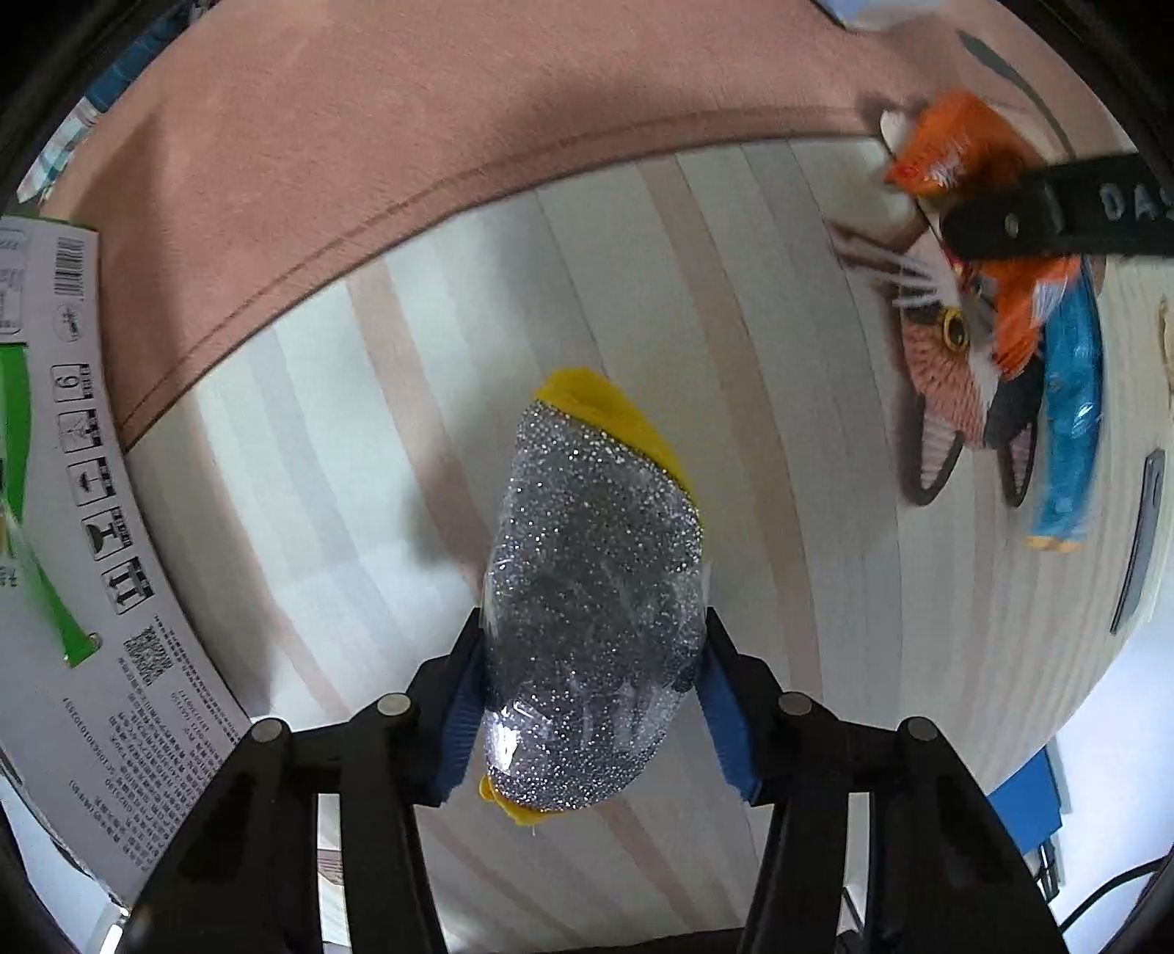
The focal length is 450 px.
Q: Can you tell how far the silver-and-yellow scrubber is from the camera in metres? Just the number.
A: 0.091
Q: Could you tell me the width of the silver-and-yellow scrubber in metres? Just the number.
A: 0.050
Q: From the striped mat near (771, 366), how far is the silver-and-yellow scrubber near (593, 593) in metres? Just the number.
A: 0.074
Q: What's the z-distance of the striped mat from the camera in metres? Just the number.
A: 0.108
